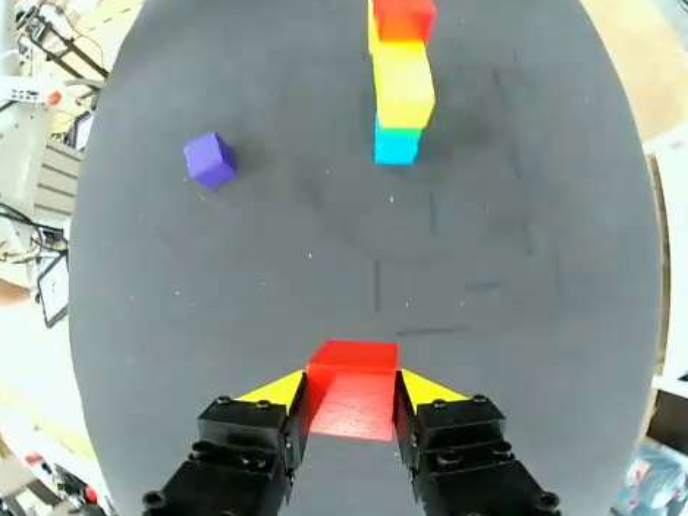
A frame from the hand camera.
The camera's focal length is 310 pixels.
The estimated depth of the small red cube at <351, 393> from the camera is 102 mm.
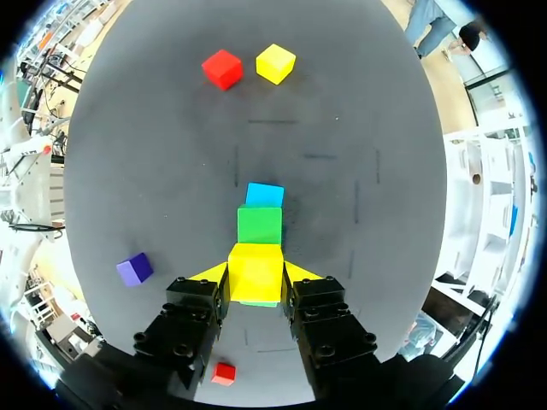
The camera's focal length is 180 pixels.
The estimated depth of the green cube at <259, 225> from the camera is 121 mm.
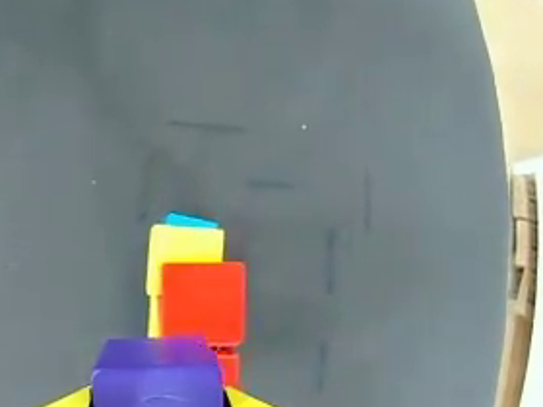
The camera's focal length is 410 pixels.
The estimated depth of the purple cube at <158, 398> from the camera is 87 mm.
